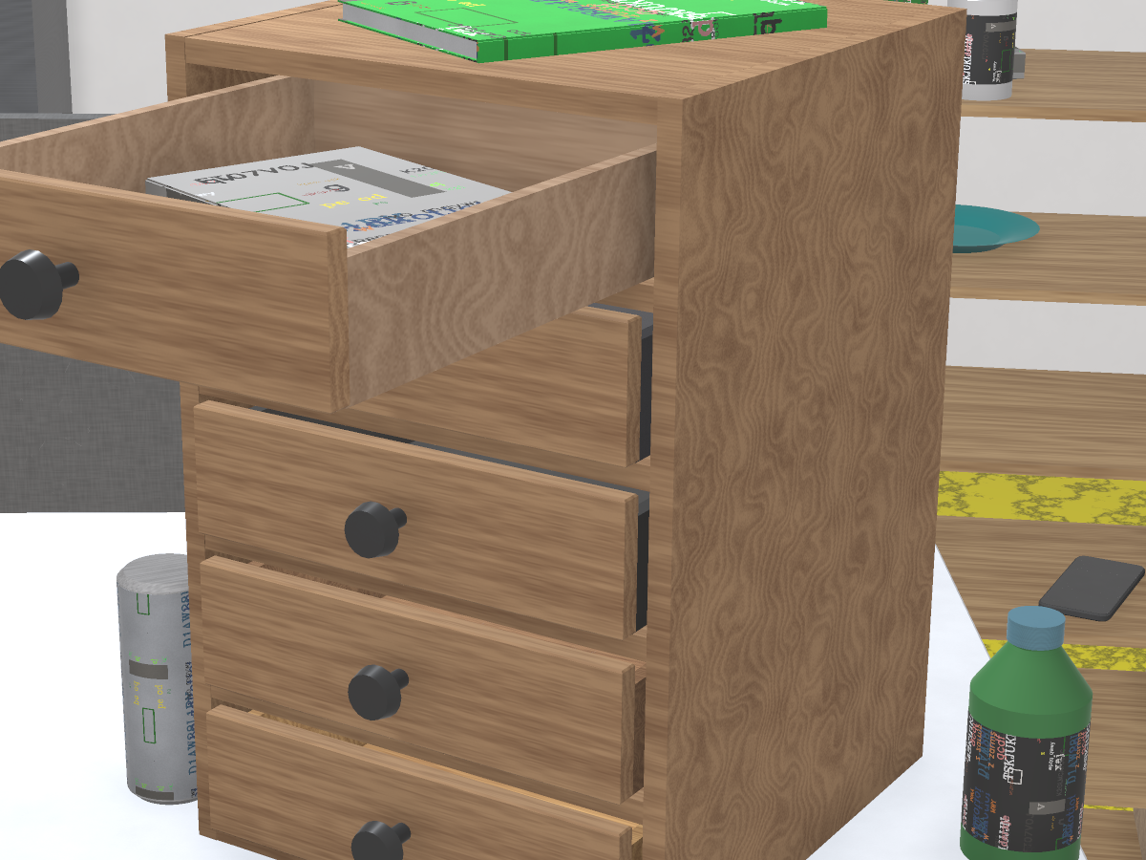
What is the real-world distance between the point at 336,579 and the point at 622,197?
284mm

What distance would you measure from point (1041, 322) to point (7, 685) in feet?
10.008

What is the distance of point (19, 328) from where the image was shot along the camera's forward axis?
1004mm

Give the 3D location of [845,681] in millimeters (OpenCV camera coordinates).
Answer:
(148, 136, 1345)

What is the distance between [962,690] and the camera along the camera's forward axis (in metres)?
1.553

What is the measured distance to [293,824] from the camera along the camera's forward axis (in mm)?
1305

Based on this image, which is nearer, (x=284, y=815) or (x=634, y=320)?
(x=634, y=320)

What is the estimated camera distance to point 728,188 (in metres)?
1.127

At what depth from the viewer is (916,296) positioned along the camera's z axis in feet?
4.377

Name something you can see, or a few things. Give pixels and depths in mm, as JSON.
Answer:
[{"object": "book", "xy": [572, 23], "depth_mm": 1203}, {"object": "bottle", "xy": [1027, 746], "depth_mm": 1302}]

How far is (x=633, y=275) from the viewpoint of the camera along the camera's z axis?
1.109m

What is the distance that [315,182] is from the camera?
117.2cm

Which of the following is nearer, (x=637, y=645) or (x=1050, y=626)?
(x=637, y=645)

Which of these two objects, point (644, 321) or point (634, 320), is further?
point (644, 321)

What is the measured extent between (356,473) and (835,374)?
0.249m

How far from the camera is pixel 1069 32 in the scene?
4.178m

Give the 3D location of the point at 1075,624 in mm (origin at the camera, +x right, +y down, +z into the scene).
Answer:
(500, 193, 2467)

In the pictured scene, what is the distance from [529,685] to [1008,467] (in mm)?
1285
